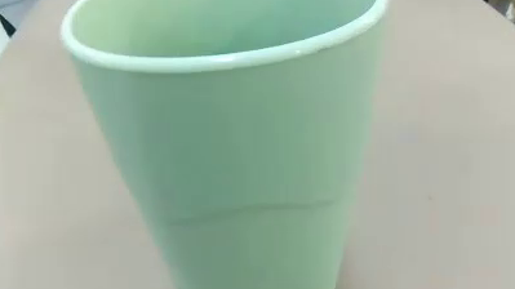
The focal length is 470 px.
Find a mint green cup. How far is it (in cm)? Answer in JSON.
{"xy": [248, 198], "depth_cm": 11.6}
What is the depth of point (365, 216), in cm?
26.6
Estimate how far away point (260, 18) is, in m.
0.155
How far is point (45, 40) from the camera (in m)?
0.501
